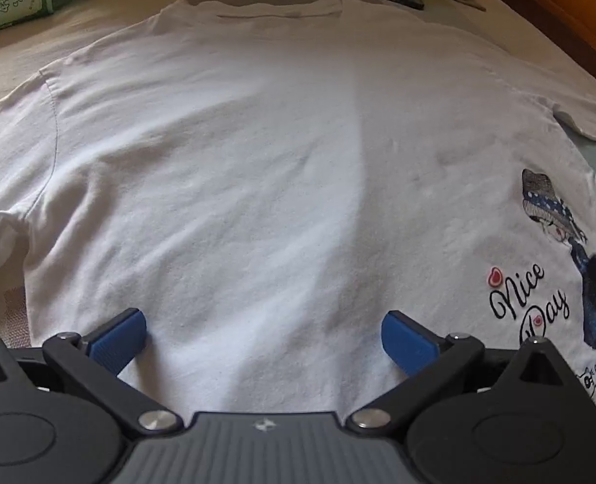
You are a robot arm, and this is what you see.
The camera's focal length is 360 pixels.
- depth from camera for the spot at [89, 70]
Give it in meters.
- 0.220 meters.
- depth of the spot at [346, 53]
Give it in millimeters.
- 275 millimeters.
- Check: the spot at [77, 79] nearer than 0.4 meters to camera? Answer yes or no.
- Yes.
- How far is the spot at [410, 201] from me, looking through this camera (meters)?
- 0.200 meters.
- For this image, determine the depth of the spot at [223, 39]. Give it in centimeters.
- 25.9 centimeters.
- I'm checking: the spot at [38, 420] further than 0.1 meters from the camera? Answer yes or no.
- No.
